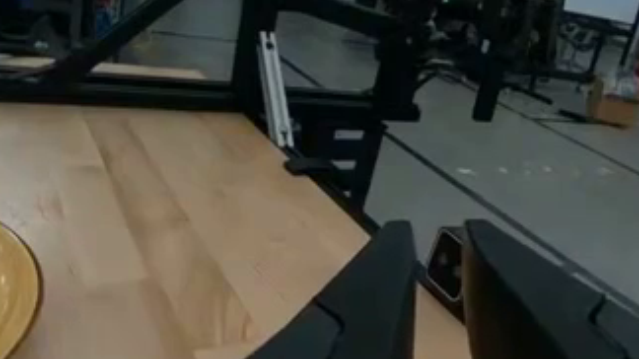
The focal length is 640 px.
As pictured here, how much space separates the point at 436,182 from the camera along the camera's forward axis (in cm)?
303.7

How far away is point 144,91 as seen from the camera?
0.761 meters

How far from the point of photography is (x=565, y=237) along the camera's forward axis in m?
2.665

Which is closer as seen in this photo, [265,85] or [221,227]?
[221,227]

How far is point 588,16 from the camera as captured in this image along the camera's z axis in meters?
4.703

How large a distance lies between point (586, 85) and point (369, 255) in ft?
17.379

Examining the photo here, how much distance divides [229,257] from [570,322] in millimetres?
437

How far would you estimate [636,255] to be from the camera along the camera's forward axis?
2.661 m

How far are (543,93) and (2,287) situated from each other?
5007 mm

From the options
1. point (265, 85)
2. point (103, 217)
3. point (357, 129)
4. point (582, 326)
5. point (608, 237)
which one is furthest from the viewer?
point (608, 237)

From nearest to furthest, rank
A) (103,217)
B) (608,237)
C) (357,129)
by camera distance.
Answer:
1. (103,217)
2. (357,129)
3. (608,237)

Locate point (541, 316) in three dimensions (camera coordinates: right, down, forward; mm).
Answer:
(25, 16, 71)

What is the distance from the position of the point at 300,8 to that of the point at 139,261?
478 mm

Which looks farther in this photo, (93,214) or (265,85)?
(265,85)

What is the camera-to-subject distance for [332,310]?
0.074 meters

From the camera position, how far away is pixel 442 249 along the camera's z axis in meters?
0.483

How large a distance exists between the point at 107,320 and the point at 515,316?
36.0 centimetres

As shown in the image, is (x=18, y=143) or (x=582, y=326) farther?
(x=18, y=143)

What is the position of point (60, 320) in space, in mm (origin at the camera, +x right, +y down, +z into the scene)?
(-150, 81, 392)

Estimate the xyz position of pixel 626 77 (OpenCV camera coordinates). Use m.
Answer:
(2.418, -0.799, 4.775)

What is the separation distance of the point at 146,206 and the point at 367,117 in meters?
0.434

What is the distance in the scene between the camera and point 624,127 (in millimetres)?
4797

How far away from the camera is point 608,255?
8.542 feet
